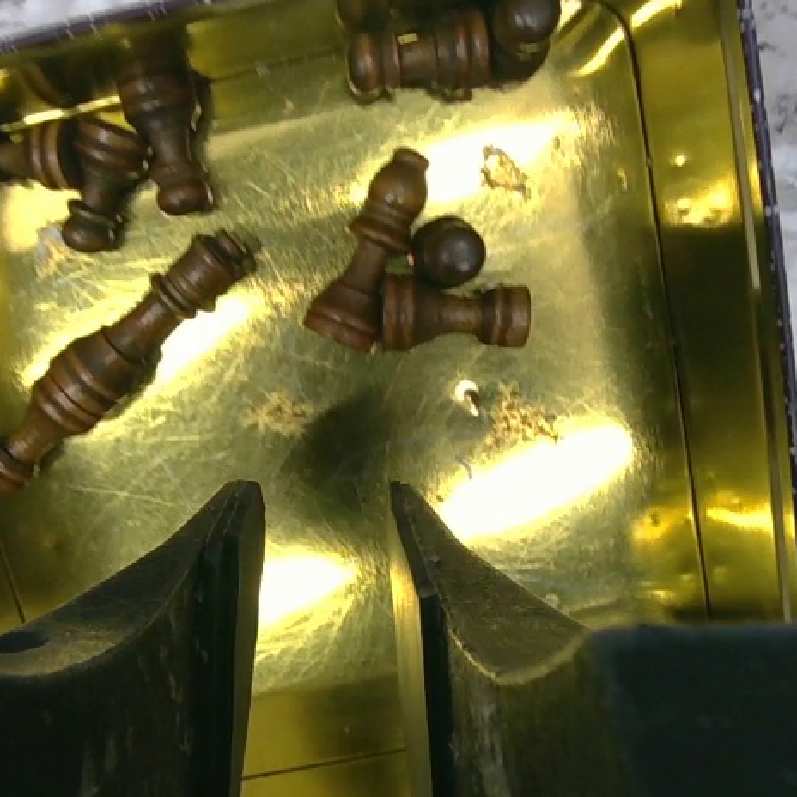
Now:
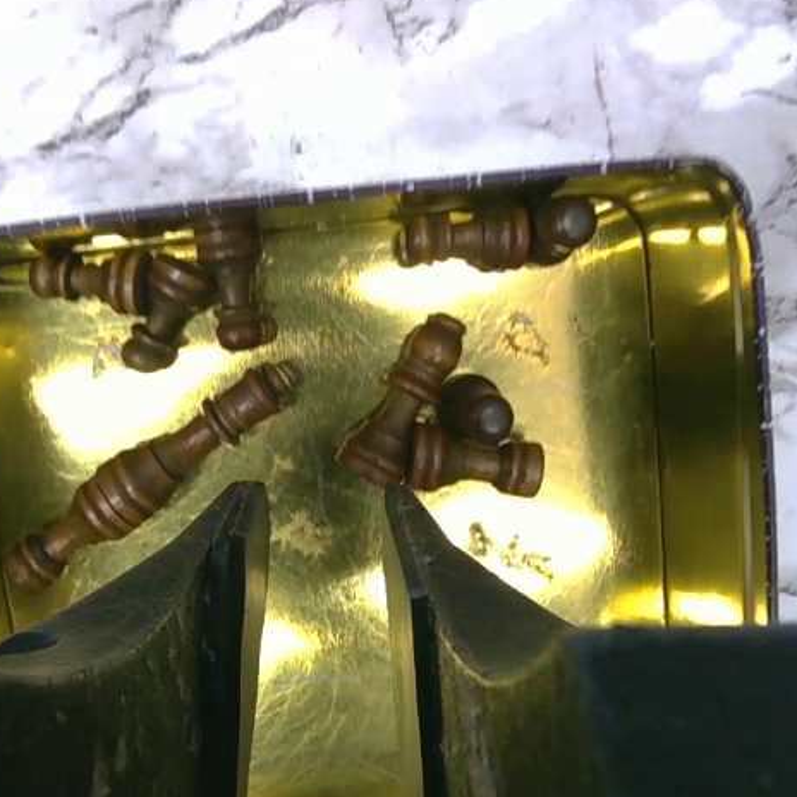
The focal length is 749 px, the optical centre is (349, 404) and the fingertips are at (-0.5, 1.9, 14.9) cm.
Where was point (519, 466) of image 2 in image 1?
[503, 312]
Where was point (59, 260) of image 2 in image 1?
out of view
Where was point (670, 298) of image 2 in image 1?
[663, 103]
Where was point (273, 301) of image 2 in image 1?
[219, 161]
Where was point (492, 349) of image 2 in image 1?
[466, 187]
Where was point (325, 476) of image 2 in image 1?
[297, 349]
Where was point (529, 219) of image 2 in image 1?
[486, 21]
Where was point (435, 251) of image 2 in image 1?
[383, 74]
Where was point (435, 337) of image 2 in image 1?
[395, 175]
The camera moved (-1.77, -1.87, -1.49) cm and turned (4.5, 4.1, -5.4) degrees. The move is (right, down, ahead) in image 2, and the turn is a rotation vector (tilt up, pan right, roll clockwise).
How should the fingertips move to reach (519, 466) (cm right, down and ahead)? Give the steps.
Match in image 1: (503, 312)
Lens distortion: small
Corrected for the turn = (503, 312) rotated by (-4.5, -4.1, 5.4) degrees = (452, 384)
Disparity in y = 384 - 466 = -82 px
Pixels from centre = 384 - 404 = -20 px
Depth = (focal length × move down - pixels from centre × move ahead) / disparity = (749 × (-1.87) - (-20) × (-1.49)) / (-82) = (-1400.63 - 29.8) / (-82) = -1430.43 / (-82) = 17.4 cm
Right of the camera = (x - centre x) × depth / focal length = (519 - 349) × 17.4 / 749 = 3.9 cm
Down from the camera = (y - centre y) × depth / focal length = (466 - 404) × 17.4 / 749 = 1.4 cm
Offset = (right, down, depth) - fingertips = (3.9, 1.4, 17.4) - (-0.5, 1.9, 14.9) = (4.4, -0.5, 2.5) cm
Is that point where the fingertips would close? no
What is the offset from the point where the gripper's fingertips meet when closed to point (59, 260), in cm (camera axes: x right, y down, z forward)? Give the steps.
Match in image 1: out of view, so can't triangulate
Estimated depth ≈ 16.9 cm
Right of the camera = (x - centre x) × depth / focal length = (59 - 349) × 16.9 / 749 = -6.5 cm
Down from the camera = (y - centre y) × depth / focal length = (260 - 404) × 16.9 / 749 = -3.2 cm
Offset = (right, down, depth) - fingertips = (-6.5, -3.2, 16.9) - (-0.5, 1.9, 14.9) = (-6.0, -5.1, 2.0) cm
Is that point where the fingertips would close? no
